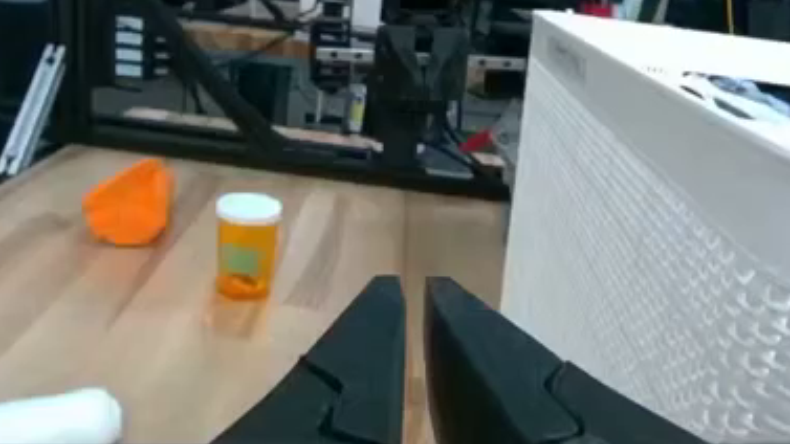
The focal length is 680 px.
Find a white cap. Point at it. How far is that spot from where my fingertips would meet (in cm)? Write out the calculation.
Where the fingertips would meet: pixel (429, 318), depth ≈ 10.9 cm
White cap: pixel (244, 208), depth ≈ 47.0 cm
Ahead = object depth - fingertip depth = 47.0 - 10.9 = 36.1 cm
Right of the fingertips ≈ -9.2 cm
Down from the fingertips ≈ -1.4 cm
Straight-line distance = √(ahead² + right² + down²) = √(36.1² + (-9.2)² + (-1.4)²) = 37.3 cm
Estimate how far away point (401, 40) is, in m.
0.55
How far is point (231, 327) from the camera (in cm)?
44.5
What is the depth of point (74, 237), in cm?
53.8
